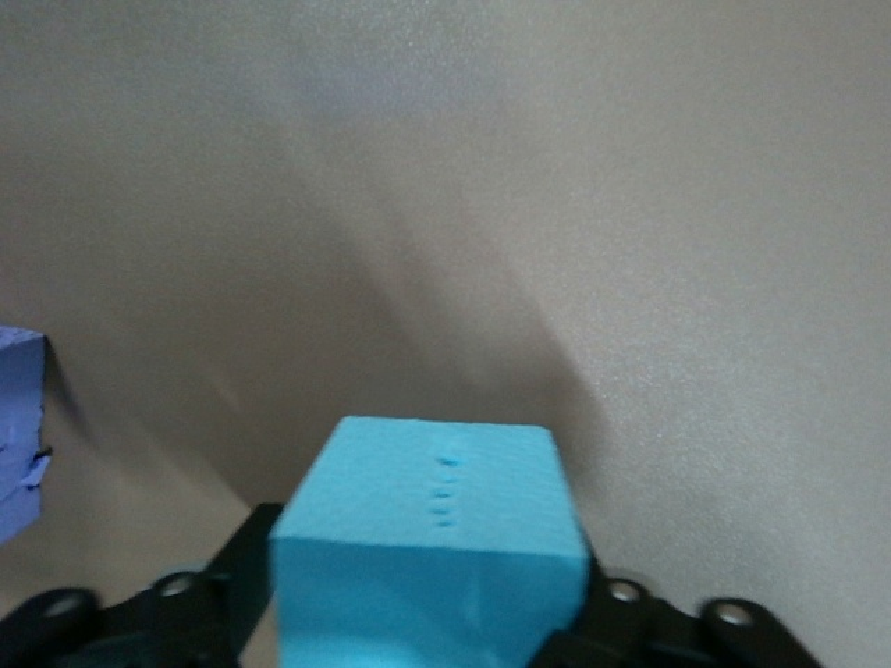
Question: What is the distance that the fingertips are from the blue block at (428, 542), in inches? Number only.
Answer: 2.8

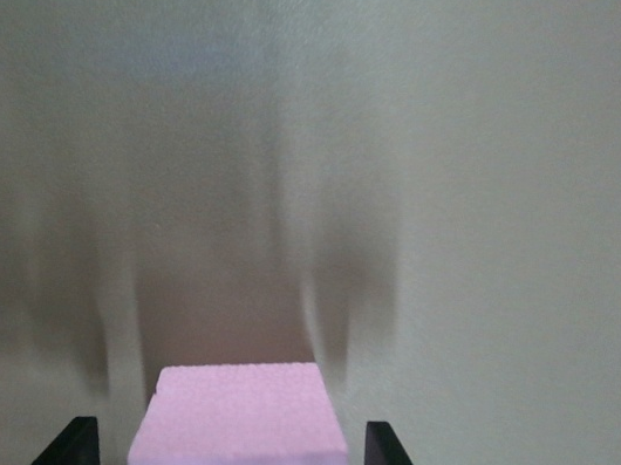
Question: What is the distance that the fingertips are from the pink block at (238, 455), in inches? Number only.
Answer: 2.0

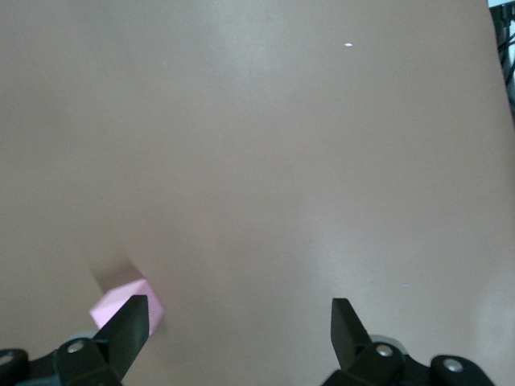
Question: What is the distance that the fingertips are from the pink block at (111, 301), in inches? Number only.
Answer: 13.8

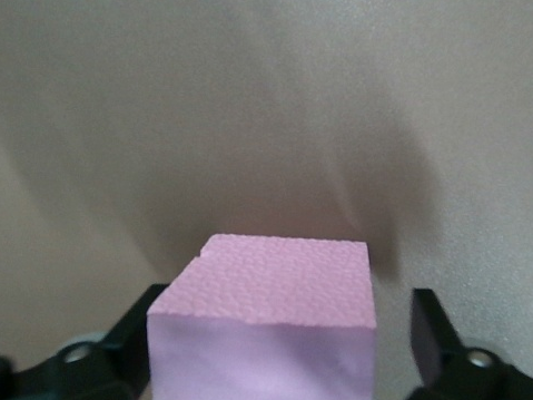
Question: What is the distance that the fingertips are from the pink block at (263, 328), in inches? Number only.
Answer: 2.3

